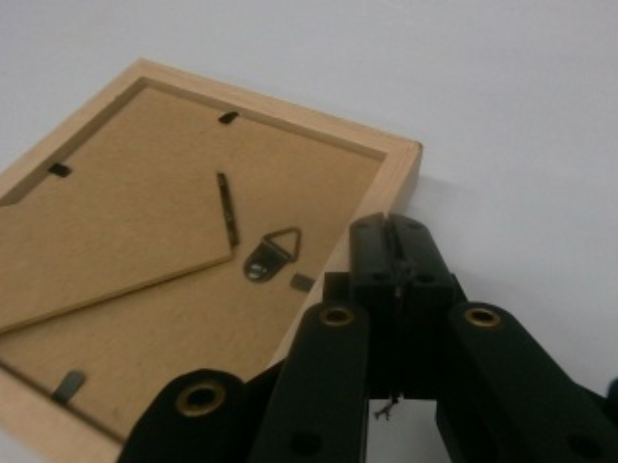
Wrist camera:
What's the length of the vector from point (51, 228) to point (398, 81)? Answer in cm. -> 15.4 centimetres.
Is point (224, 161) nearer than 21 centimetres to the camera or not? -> Yes.
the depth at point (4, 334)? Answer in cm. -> 11.5 centimetres.
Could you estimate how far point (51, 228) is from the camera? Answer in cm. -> 12.7 centimetres.
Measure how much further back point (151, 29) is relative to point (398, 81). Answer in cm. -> 4.2 centimetres.
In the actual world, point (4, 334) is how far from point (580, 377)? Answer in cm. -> 15.9 centimetres.
